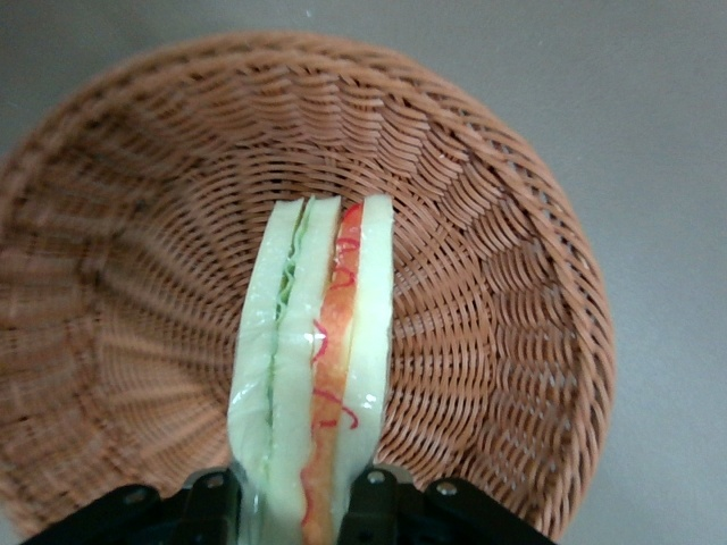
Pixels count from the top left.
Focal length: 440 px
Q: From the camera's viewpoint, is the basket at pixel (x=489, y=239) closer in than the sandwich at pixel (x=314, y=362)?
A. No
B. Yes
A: A
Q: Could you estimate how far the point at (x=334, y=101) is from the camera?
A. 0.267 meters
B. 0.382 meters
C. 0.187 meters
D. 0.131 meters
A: C
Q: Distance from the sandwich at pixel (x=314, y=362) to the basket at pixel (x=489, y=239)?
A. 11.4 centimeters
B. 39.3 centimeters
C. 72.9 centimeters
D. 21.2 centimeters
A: A
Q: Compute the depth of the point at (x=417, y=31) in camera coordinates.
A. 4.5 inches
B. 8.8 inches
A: B
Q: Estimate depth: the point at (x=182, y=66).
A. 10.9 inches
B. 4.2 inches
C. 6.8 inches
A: C
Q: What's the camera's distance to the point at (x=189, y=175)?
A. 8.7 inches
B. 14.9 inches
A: A
